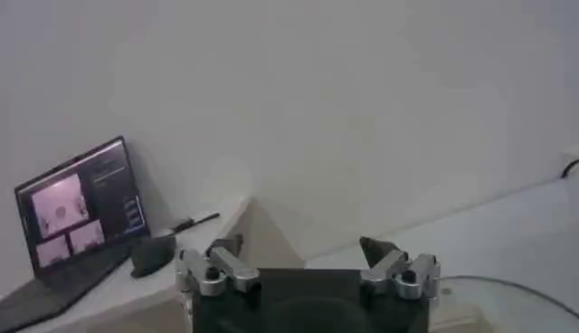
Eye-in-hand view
Operator: Is the laptop at (x=77, y=204) or is the spot at pixel (x=441, y=75) the farther one from the camera? Tell me briefly.
Robot: The laptop at (x=77, y=204) is more distant.
Operator: Would you say the spot at pixel (x=81, y=77) sits under 30 centimetres away from the camera?
Robot: No
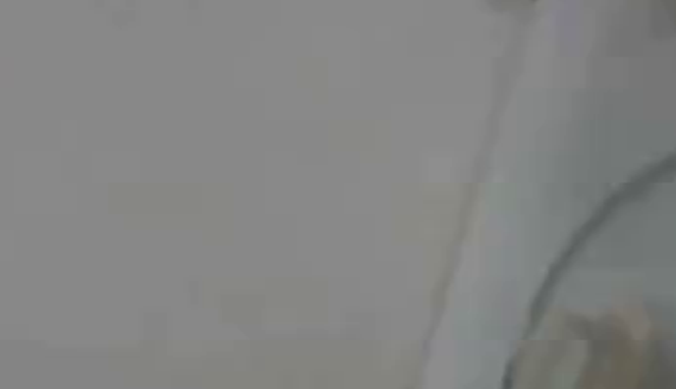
Operator: Is the spot at pixel (x=232, y=55) or is the spot at pixel (x=631, y=228) the farther one from the camera? Tell me briefly.
Robot: The spot at pixel (x=232, y=55) is more distant.
Operator: Would you say the spot at pixel (x=313, y=69) sits under 30 centimetres away from the camera?
Robot: No
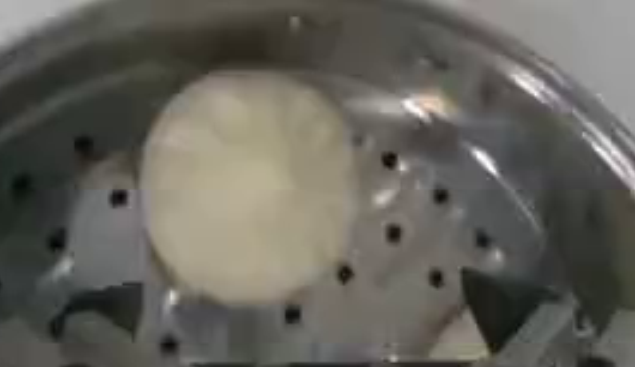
Operator: Is the spot at pixel (x=49, y=229) or is the spot at pixel (x=87, y=27) the farther one from the camera? Tell me briefly.
Robot: The spot at pixel (x=49, y=229) is more distant.
Operator: Would you say the spot at pixel (x=377, y=113) sits under 19 centimetres away from the camera?
Robot: No
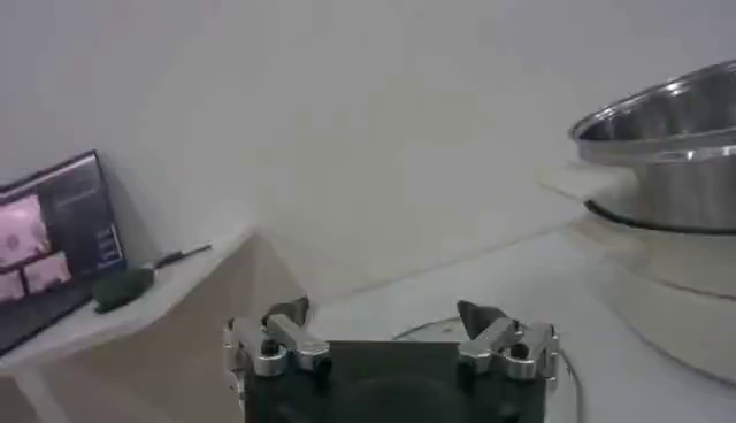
Operator: Is the spot at pixel (x=329, y=123) or is the spot at pixel (x=275, y=281) the farther one from the camera? Tell me briefly.
Robot: The spot at pixel (x=275, y=281) is more distant.
Operator: Would you say the laptop at (x=56, y=231) sits under 100 centimetres away from the camera?
Robot: Yes
